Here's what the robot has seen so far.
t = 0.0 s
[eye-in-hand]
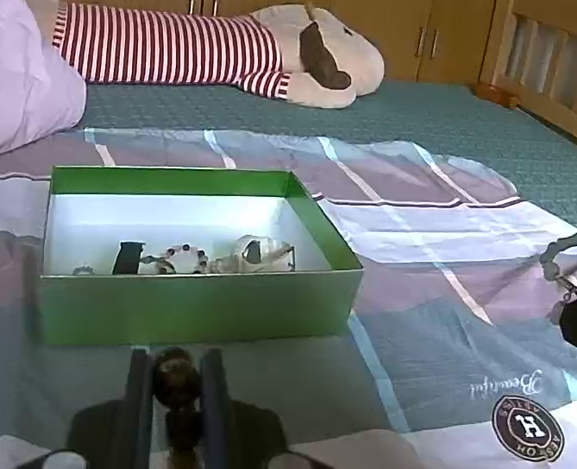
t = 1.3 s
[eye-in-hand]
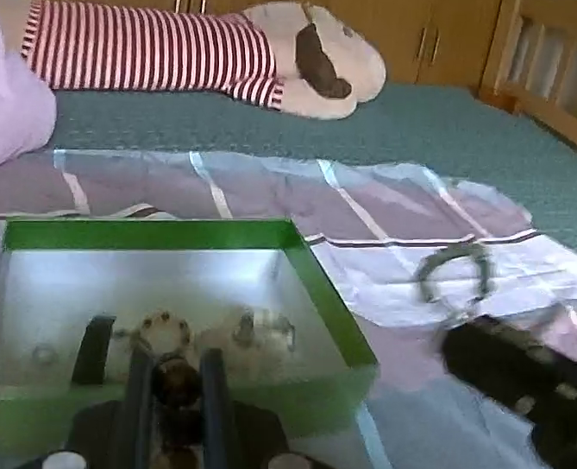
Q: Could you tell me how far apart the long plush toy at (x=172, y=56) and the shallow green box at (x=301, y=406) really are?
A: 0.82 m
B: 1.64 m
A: A
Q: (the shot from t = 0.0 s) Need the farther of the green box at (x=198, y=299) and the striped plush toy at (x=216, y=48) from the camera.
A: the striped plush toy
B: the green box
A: A
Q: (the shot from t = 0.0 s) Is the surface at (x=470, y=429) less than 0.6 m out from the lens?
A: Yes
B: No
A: A
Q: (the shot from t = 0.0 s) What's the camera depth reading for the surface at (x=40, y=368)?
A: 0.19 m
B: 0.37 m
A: B
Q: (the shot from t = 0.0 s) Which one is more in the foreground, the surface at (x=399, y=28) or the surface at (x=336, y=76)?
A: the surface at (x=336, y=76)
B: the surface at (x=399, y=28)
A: A
